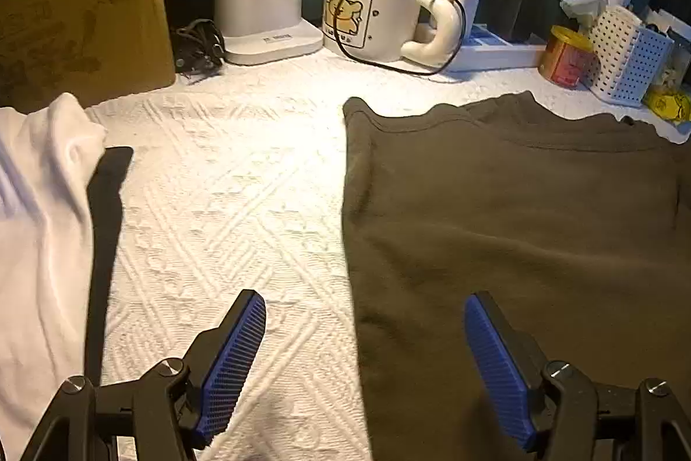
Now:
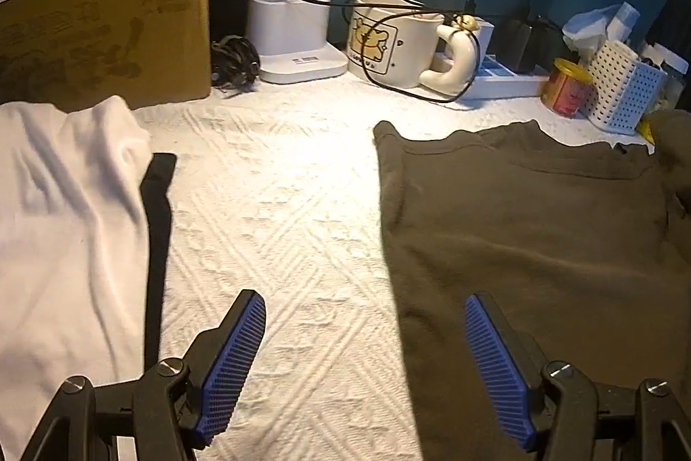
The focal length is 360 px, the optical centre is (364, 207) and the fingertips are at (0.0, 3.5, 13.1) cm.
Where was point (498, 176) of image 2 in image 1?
[487, 155]
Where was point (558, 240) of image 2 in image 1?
[555, 226]
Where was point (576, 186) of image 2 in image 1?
[577, 162]
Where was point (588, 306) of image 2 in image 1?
[588, 304]
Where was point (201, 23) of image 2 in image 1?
[156, 8]
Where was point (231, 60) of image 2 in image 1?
[197, 45]
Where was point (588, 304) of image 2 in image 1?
[589, 302]
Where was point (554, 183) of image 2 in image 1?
[552, 160]
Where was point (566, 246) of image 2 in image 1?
[564, 234]
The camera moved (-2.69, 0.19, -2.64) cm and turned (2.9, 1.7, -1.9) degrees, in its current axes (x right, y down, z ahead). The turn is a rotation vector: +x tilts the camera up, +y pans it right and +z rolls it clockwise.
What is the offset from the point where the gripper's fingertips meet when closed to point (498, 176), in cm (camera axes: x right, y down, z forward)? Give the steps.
Match in image 1: (487, 155)
Lens distortion: too large to triangulate
Depth ≈ 25.9 cm
Right of the camera ≈ 10.2 cm
Down from the camera ≈ -2.3 cm
Offset = (right, down, depth) - fingertips = (10.2, -2.3, 25.9) - (0.0, 3.5, 13.1) = (10.2, -5.8, 12.8) cm
Between the fingers? no
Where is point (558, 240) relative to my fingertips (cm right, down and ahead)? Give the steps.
Match in image 1: (555, 226)
Lens distortion: too large to triangulate
Depth ≈ 21.9 cm
Right of the camera ≈ 13.2 cm
Down from the camera ≈ 2.2 cm
Offset = (right, down, depth) - fingertips = (13.2, 2.2, 21.9) - (0.0, 3.5, 13.1) = (13.2, -1.3, 8.8) cm
Between the fingers? no
